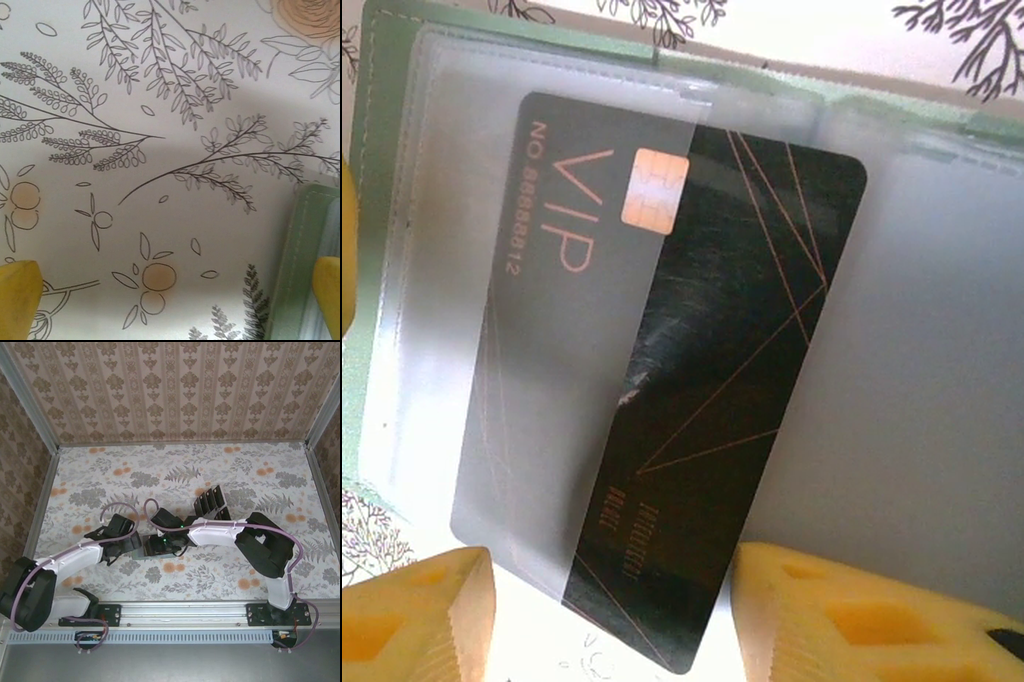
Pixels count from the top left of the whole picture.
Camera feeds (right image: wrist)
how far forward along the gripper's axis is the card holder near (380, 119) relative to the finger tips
6.0 centimeters

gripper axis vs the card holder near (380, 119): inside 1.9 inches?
No

